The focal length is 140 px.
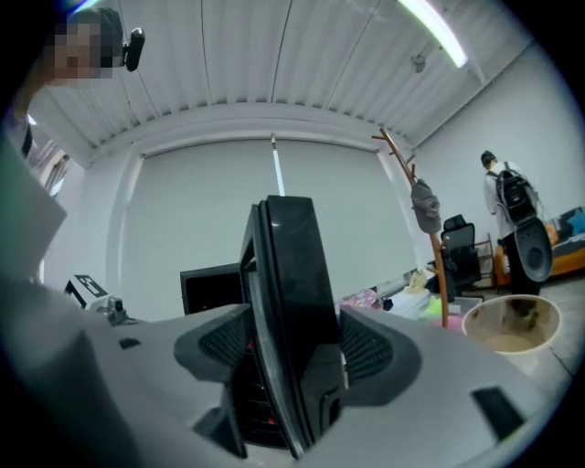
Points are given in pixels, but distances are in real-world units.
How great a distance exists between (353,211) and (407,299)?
46.90 inches

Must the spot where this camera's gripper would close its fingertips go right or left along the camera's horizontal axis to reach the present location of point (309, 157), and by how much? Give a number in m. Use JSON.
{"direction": "right", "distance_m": 0.196}

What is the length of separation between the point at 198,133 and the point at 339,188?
5.886ft

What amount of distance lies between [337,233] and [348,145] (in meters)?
1.445

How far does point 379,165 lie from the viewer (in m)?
1.883

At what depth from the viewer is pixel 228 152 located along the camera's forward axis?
4.391 ft

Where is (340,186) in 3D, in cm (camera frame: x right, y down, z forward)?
(55.8, -60.4, 155.6)

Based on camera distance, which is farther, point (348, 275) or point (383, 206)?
point (383, 206)

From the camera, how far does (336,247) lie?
135.2 cm

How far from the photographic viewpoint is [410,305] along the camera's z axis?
44.94 inches

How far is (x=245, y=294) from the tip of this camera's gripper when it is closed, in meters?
0.326

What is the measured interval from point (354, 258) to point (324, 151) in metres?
1.417

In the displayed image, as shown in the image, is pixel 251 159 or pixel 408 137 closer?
pixel 251 159

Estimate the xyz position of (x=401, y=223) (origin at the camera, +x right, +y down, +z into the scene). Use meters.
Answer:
(1.536, -0.182, 1.671)

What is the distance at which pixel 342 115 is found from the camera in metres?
1.559

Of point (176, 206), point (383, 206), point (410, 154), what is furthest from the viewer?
point (410, 154)

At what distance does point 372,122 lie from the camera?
5.583 ft

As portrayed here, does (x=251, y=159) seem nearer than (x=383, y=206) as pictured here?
Yes

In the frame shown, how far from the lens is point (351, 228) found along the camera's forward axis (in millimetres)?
1447

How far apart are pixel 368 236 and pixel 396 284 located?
81.1 cm

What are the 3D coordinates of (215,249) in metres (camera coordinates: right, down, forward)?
(-0.681, 0.119, 1.093)

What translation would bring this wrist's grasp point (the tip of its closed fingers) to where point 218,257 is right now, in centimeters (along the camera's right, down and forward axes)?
(-64.4, 12.8, 98.0)

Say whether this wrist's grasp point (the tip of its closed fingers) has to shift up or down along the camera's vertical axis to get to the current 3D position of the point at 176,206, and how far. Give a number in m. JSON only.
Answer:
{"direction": "up", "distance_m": 0.344}

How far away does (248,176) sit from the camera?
1.320 meters

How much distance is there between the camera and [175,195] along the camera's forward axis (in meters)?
1.099

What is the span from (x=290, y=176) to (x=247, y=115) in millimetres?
934

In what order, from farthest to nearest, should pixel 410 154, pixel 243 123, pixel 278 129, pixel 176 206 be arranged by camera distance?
pixel 410 154
pixel 278 129
pixel 243 123
pixel 176 206
